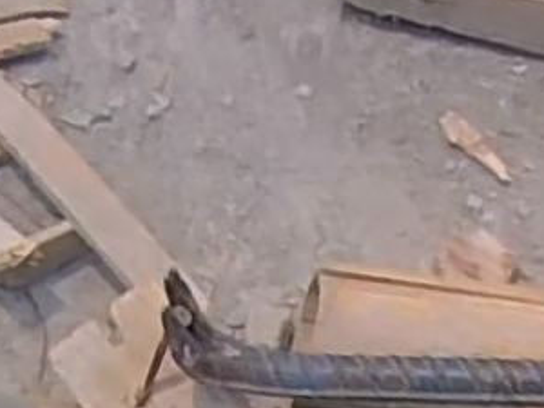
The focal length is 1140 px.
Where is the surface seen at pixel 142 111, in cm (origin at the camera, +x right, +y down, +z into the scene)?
(-7.2, -5.2, 63.5)

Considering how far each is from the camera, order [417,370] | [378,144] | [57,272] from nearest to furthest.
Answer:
1. [417,370]
2. [57,272]
3. [378,144]

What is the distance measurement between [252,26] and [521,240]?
0.666 feet

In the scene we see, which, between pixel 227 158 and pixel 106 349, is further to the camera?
pixel 227 158

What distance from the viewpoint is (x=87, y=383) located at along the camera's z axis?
464 mm

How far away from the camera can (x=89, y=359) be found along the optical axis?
46.7 centimetres

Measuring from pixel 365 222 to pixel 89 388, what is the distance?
196 mm

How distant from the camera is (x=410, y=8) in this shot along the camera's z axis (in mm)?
664

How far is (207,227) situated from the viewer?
1.946ft

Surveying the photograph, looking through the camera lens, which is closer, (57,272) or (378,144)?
(57,272)

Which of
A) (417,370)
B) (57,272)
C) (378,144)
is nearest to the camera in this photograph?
(417,370)

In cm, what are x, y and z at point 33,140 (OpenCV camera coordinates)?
(-12.1, -3.2, 57.8)

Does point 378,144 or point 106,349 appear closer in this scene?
point 106,349

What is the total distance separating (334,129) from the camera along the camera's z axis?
2.086ft

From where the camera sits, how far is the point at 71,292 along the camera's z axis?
22.32 inches

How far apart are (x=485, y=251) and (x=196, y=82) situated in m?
0.193

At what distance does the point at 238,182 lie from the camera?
612 mm

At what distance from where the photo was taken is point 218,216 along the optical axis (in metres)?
0.598

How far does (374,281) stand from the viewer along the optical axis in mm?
504

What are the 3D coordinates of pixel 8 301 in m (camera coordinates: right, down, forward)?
(-0.130, 0.048, 0.559)

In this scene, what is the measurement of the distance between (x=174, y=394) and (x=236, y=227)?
15.2 centimetres

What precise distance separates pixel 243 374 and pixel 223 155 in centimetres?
20.5

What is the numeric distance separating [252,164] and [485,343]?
0.606 ft
